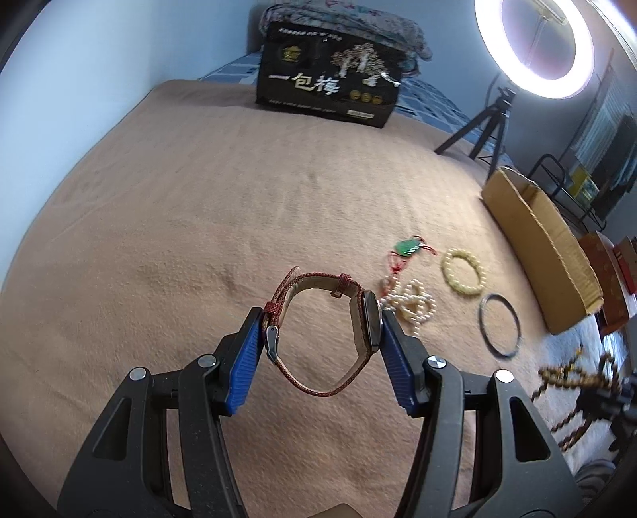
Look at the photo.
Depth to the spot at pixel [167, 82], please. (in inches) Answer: 13.7
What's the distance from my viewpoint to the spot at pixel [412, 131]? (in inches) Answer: 16.8
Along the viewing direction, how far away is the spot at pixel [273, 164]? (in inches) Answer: 10.2
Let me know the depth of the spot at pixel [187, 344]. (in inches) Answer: 5.3
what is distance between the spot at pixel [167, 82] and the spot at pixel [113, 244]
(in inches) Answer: 16.6
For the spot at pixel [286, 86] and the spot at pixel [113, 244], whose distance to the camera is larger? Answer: spot at pixel [286, 86]
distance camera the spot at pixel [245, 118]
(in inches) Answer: 12.4
